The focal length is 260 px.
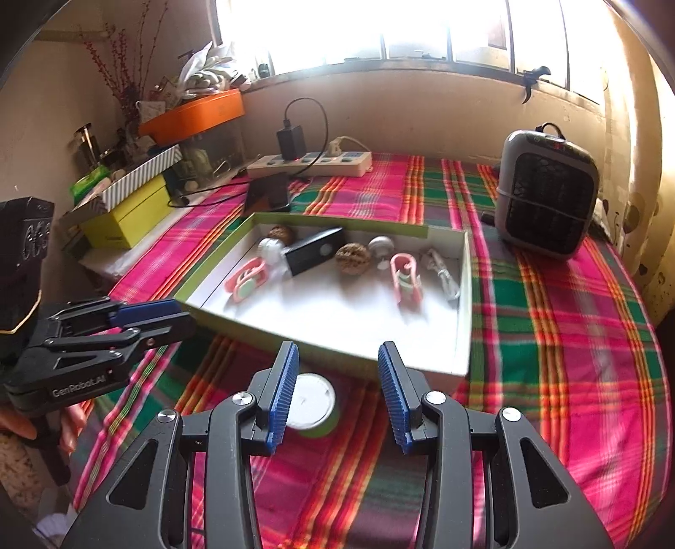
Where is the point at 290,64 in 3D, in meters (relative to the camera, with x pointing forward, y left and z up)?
(0.474, 0.115, 0.550)

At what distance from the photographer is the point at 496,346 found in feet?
0.562

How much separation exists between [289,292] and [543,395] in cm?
23.8

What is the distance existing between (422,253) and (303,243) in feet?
0.392

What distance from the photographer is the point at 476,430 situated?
6.4cm

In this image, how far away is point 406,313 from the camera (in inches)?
8.20

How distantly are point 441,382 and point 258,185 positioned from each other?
43.3 cm

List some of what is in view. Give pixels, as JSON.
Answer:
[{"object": "coiled white cable", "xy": [442, 275]}]

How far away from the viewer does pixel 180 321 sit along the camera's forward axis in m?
0.150

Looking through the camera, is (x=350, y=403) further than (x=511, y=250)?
No

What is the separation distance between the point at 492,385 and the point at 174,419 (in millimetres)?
187

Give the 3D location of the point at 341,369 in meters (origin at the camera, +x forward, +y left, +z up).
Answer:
(0.168, -0.004, -0.058)

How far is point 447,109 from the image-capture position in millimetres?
419

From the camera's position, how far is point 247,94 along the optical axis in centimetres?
51.6

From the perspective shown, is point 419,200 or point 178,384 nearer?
point 178,384

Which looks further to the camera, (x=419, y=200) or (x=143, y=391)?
(x=419, y=200)

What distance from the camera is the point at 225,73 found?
1.343ft

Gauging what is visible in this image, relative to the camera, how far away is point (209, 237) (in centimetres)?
35.0
